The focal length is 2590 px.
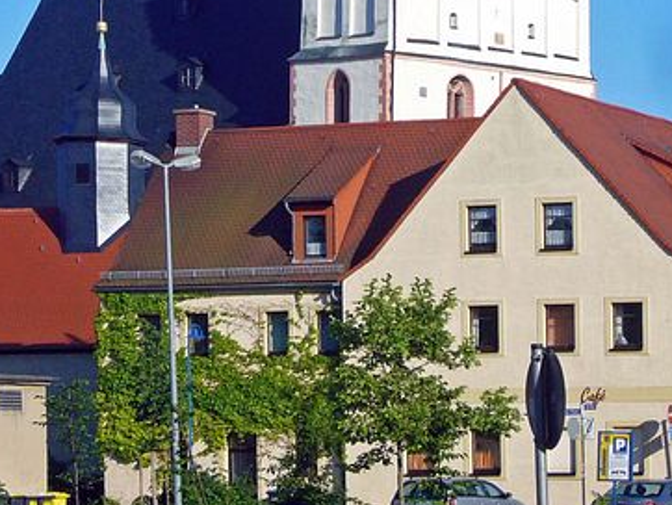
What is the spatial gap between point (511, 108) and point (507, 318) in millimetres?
4833

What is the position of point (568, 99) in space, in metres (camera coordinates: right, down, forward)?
(5.59, -3.68, 62.20)

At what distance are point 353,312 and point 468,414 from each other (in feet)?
25.7

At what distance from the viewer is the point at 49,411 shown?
6243 cm

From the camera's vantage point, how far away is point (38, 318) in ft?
246

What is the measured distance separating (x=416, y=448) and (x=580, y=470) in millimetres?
9216

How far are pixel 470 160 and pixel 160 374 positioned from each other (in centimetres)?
878

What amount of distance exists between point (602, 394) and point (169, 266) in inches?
474

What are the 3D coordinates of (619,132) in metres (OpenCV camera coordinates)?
(6.89, -2.92, 63.14)

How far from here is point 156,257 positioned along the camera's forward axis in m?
64.9

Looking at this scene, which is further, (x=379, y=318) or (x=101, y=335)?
(x=101, y=335)

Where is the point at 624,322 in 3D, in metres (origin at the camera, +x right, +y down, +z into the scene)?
(6.53, 1.57, 58.82)

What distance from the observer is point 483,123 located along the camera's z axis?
6008cm

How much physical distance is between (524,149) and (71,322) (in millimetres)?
19493

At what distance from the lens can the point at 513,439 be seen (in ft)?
194

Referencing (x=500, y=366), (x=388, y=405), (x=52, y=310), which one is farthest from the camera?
(x=52, y=310)

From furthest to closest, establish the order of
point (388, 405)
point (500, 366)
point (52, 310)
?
point (52, 310) → point (500, 366) → point (388, 405)

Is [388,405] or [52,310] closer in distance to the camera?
[388,405]

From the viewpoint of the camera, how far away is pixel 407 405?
50.5m

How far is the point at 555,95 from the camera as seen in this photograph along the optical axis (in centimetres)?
6132

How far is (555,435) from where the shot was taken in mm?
18003

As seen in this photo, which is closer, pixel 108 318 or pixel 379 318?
pixel 379 318

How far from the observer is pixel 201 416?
62.7 meters
